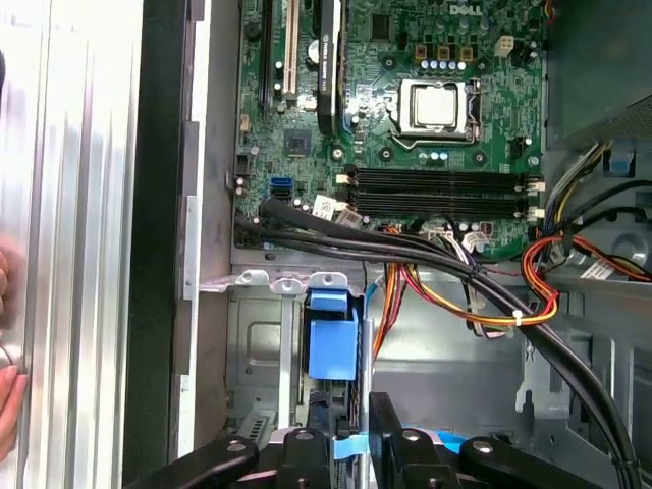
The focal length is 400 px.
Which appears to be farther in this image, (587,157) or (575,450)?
(587,157)

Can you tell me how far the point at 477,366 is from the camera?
335 mm

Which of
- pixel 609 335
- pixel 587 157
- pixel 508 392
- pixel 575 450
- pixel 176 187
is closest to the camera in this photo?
pixel 176 187

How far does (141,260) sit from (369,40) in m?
0.262

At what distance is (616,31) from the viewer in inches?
9.90

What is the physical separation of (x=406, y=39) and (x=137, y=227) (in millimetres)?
265

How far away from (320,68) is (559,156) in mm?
215

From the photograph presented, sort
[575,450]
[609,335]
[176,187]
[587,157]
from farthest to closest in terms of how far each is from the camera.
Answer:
[587,157]
[575,450]
[609,335]
[176,187]

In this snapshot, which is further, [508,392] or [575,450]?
[508,392]

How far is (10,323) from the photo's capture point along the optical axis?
338 mm

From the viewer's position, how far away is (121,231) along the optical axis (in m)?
0.341

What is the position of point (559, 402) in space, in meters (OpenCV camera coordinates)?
(0.161, 0.106, 0.275)

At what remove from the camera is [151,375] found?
16.3cm

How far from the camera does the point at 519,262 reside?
0.325 meters

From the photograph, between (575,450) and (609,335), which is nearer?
(609,335)

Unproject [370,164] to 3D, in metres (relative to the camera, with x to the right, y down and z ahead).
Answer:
(0.035, -0.068, 0.323)

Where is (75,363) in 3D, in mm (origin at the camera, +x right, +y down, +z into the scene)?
(-213, 97, 339)

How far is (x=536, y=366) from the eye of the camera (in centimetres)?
27.6

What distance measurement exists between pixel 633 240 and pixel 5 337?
0.532 metres

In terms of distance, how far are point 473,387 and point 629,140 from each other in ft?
0.744

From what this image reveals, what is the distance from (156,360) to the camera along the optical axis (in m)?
0.163

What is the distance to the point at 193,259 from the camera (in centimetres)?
17.1

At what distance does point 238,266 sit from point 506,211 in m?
0.218
